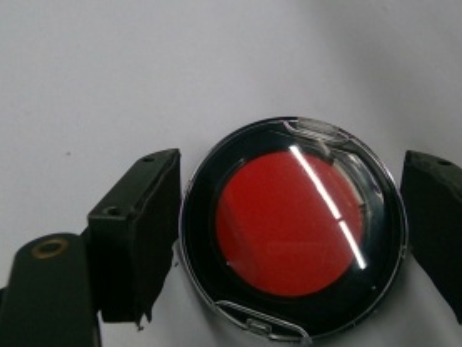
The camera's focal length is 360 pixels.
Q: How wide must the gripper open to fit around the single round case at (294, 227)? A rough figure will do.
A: About 6 centimetres.
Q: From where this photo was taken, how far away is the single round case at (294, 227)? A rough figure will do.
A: About 10 centimetres.
